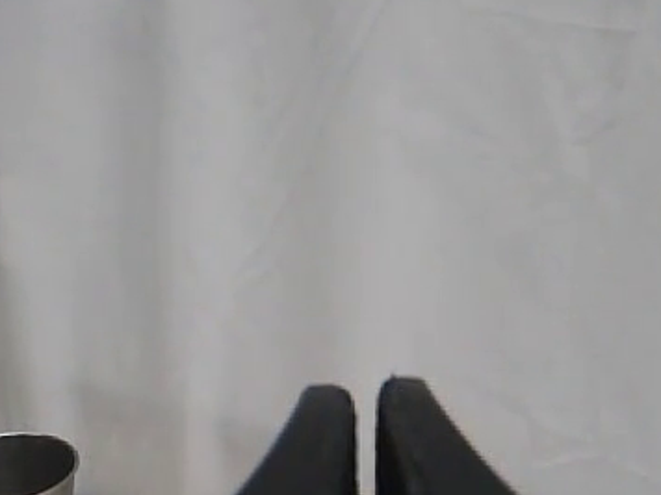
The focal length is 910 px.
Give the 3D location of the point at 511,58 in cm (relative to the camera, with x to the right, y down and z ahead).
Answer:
(11.5, -12.1, 58.2)

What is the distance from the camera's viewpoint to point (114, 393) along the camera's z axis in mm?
797

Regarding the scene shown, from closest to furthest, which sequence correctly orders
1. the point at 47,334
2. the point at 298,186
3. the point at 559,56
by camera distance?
the point at 559,56
the point at 298,186
the point at 47,334

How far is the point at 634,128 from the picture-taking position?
0.56 metres

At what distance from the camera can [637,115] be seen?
55.8cm

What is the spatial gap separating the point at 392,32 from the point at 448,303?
190 millimetres

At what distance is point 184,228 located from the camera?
28.41 inches

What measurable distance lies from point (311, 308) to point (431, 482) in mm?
604

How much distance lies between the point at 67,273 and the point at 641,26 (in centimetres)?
49.8

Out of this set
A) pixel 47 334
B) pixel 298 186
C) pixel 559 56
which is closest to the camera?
pixel 559 56

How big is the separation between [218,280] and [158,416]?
0.475 ft

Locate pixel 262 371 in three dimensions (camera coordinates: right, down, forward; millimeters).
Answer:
(-54, 99, 725)

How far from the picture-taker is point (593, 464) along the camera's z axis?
626 mm

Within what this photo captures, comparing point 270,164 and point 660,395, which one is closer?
point 660,395

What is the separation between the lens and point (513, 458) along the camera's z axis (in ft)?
2.14

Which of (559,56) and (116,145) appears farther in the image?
(116,145)

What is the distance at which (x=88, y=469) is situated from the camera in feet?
2.73

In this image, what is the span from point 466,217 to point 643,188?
11.5cm

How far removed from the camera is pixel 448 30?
593mm

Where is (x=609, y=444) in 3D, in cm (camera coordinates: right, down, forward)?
(18.7, 13.2, 61.7)

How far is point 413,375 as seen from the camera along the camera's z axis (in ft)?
2.19

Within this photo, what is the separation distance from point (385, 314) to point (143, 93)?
25.2 cm

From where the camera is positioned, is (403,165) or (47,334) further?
(47,334)
